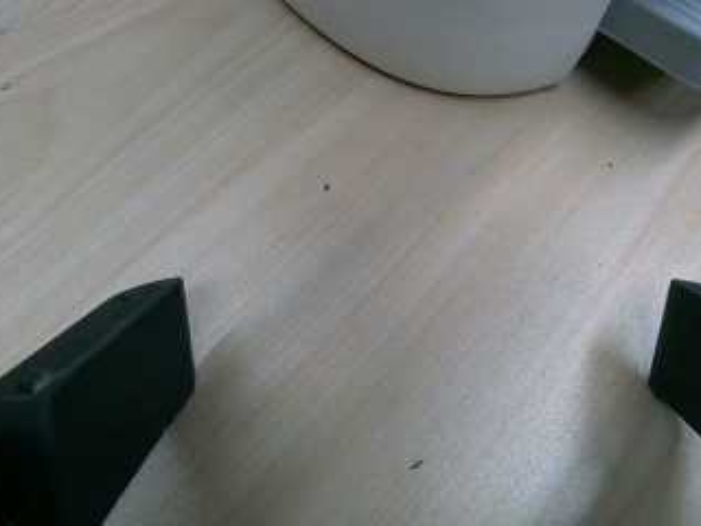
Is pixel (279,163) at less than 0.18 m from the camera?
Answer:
yes
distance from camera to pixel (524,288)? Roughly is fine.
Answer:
around 0.10 m
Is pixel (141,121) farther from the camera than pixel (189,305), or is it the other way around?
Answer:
pixel (141,121)
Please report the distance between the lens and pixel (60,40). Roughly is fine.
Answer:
around 0.15 m
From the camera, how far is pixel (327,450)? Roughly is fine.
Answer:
around 0.09 m
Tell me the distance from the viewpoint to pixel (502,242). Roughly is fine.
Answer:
around 0.11 m
